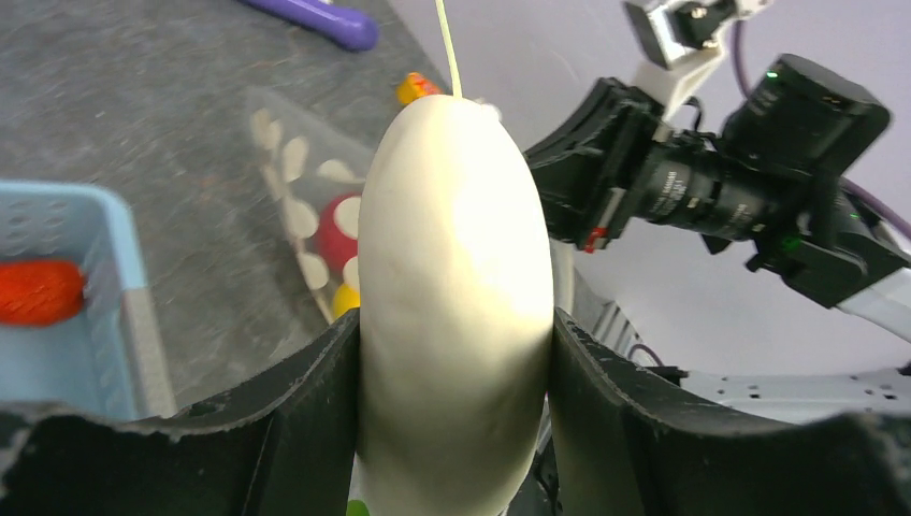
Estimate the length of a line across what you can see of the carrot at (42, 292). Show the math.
Real size: about 3.8 cm
Endpoints: (42, 260), (42, 326)
Apparent size = 326 - 260 = 66 px
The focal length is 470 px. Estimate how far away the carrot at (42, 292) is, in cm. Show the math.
Distance from the camera = focal length * real size / apparent size = 470 * 3.8 / 66 = 27.1 cm
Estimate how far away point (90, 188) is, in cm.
25.8
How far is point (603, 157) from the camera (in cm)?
28.7
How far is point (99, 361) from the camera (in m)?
0.276
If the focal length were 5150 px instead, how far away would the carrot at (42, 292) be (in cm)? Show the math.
Distance from the camera = focal length * real size / apparent size = 5150 * 3.8 / 66 = 296.5 cm
